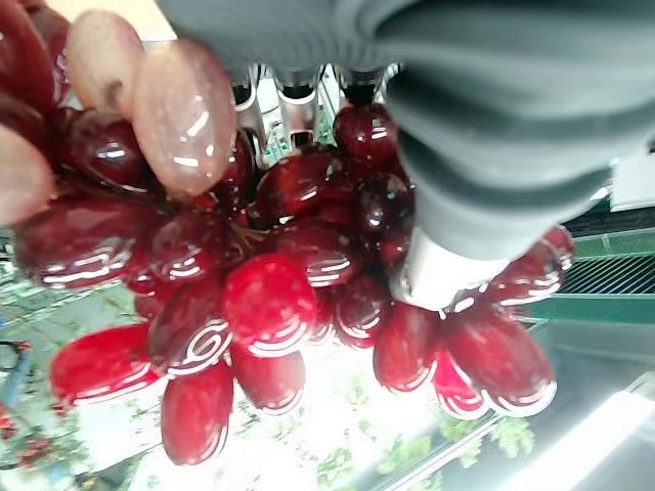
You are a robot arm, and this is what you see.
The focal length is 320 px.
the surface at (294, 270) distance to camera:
9.5 cm
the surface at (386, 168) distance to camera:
12.6 cm
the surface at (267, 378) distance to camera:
11.0 cm
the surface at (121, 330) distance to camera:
11.0 cm
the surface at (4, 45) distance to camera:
8.2 cm
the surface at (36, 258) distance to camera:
8.4 cm
